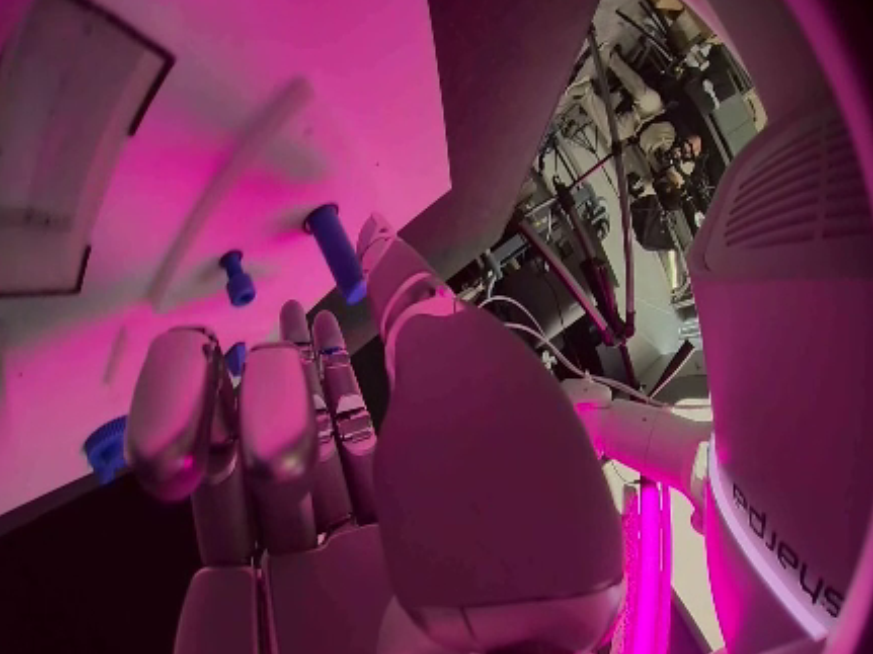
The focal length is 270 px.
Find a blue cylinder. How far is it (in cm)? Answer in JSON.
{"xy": [325, 225], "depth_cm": 13.3}
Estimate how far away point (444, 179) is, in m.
0.20
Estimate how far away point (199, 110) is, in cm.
5.5
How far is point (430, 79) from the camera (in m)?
0.10
